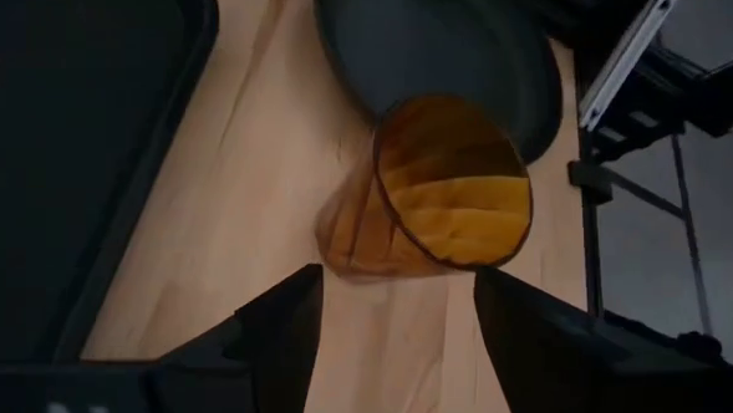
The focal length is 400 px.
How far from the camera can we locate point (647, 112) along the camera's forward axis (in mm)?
541

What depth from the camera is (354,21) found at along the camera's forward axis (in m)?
0.332

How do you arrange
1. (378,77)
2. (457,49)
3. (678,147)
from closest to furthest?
1. (378,77)
2. (457,49)
3. (678,147)

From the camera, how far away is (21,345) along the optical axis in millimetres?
183

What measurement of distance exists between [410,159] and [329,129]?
8.2cm

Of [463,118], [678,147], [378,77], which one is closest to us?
[463,118]

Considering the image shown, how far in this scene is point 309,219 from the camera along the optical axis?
0.269 m

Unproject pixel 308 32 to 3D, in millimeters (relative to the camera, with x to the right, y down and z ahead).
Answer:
(-46, -136, 319)

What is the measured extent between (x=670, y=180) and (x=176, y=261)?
260.7cm

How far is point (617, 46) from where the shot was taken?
17.03 inches

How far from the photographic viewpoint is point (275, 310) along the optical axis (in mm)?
76

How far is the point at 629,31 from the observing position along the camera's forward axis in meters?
0.425

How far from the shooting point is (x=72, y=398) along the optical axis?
34 mm

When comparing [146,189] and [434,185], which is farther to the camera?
[434,185]

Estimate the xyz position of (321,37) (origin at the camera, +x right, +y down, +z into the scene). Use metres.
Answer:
(-0.032, -0.119, 0.288)

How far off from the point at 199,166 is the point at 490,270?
8.06 inches

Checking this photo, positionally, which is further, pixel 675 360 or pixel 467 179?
pixel 467 179

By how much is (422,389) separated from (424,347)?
1.07 inches

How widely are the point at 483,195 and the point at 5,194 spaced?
24.6 cm

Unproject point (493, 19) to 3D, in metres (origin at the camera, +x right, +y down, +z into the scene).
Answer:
(0.128, -0.189, 0.408)

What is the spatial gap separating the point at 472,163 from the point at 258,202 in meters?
0.134

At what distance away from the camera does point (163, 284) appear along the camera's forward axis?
0.220 meters

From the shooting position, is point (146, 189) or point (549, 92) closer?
point (146, 189)
